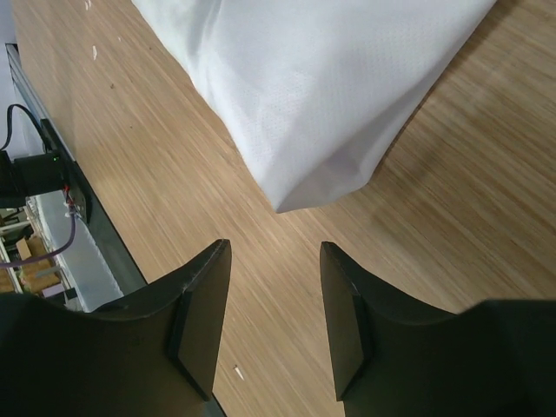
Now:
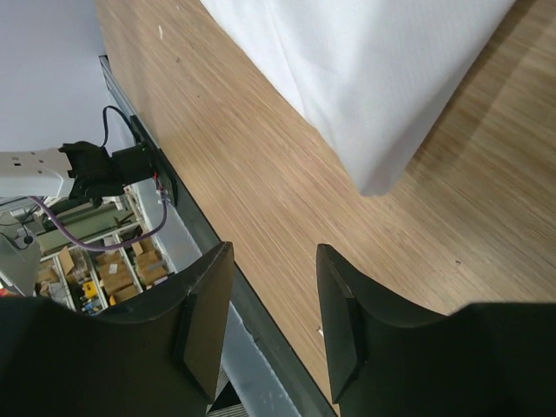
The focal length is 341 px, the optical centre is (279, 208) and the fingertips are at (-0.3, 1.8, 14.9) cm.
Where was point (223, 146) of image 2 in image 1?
[153, 181]
